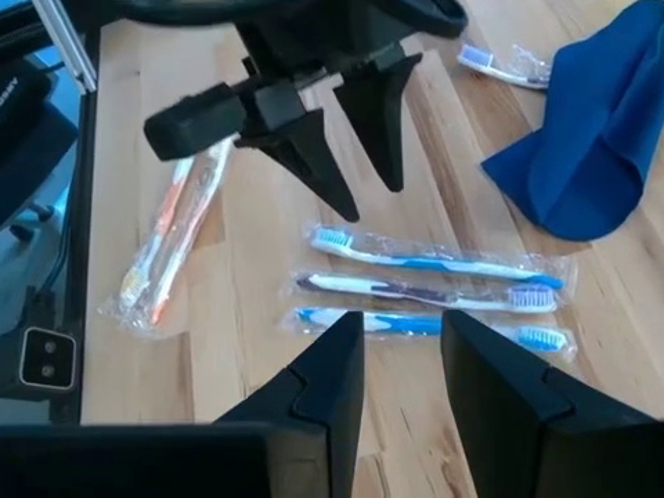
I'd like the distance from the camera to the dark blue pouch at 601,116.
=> 12.2 inches
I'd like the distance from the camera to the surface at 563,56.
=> 13.8 inches
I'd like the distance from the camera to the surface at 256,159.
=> 16.4 inches
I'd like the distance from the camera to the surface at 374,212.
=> 14.2 inches
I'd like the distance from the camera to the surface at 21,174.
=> 41.2 inches
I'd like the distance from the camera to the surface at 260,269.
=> 14.5 inches
